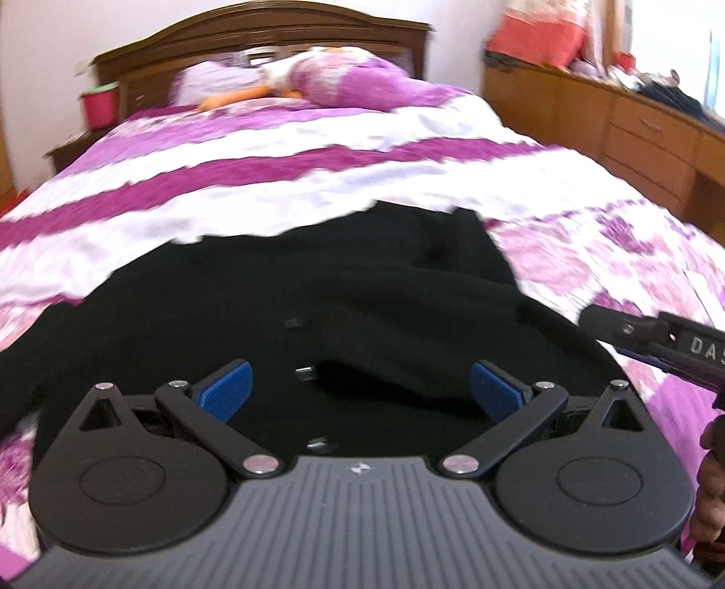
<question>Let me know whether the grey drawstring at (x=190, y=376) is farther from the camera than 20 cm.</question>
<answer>I can't answer that: there isn't a grey drawstring in the photo.</answer>
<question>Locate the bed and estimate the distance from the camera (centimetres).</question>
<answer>(x=272, y=190), 44.7 cm</answer>
